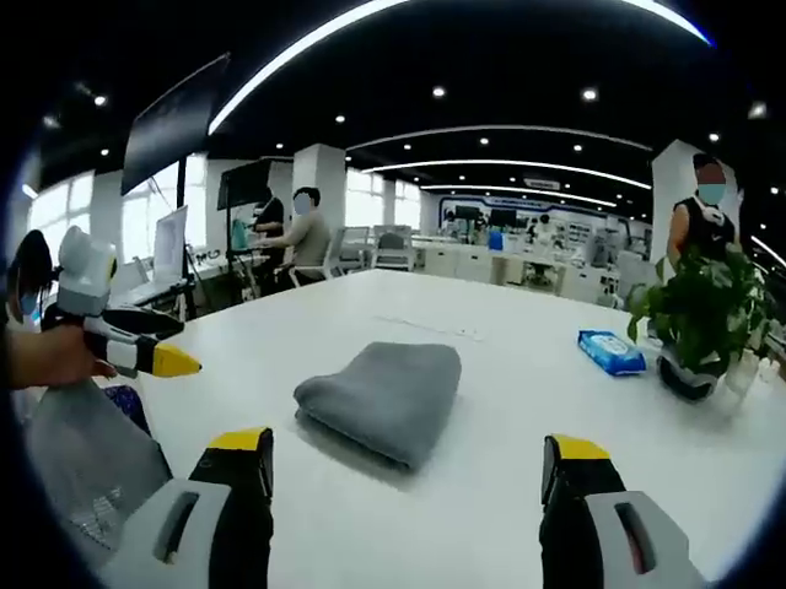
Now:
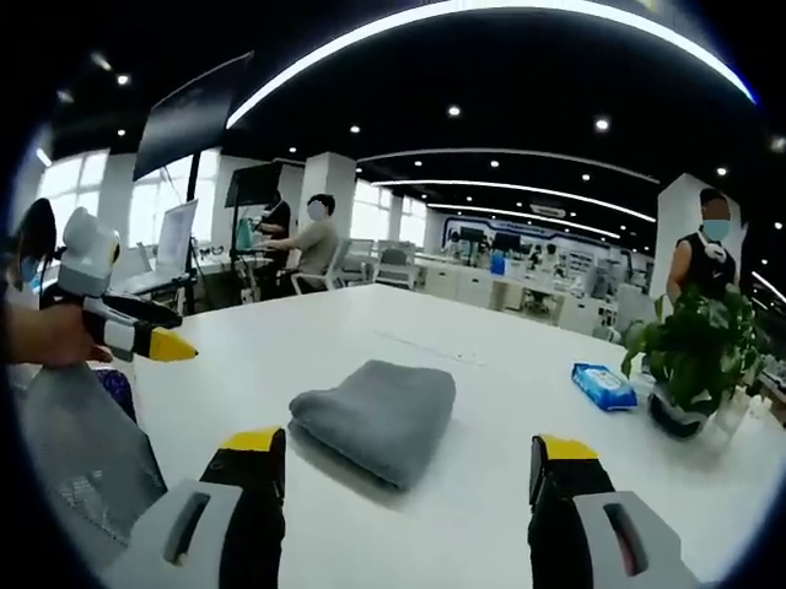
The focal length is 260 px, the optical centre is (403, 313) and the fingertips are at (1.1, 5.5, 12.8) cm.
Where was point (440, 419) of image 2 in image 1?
[445, 396]
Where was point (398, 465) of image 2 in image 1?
[404, 446]
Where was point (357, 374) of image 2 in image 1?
[360, 358]
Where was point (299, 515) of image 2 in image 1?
[304, 503]
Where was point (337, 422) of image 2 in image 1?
[340, 408]
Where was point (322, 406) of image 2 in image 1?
[326, 392]
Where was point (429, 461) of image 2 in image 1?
[437, 439]
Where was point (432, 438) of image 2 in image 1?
[439, 416]
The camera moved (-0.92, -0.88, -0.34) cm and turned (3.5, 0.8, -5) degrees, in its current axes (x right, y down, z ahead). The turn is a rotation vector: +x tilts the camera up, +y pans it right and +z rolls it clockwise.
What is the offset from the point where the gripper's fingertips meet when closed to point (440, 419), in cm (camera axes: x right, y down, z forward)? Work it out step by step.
In image 1: (445, 396)
Lens distortion: small
Corrected for the turn = (445, 396) rotated by (-3.5, -0.8, 5) degrees = (434, 417)
Shift in x = 434 - 440 = -6 px, too small to triangulate
Depth ~ 29.6 cm
Right of the camera ~ 4.5 cm
Down from the camera ~ 12.9 cm
From the fingertips = (right, down, depth) - fingertips = (4.5, 12.9, 29.6) - (1.1, 5.5, 12.8) = (3.4, 7.4, 16.8) cm
Between the fingers? no
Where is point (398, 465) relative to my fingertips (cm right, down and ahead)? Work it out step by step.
In image 1: (404, 446)
Lens distortion: too large to triangulate
Depth ~ 21.9 cm
Right of the camera ~ -0.5 cm
Down from the camera ~ 14.7 cm
From the fingertips = (right, down, depth) - fingertips = (-0.5, 14.7, 21.9) - (1.1, 5.5, 12.8) = (-1.6, 9.2, 9.1) cm
Between the fingers? no
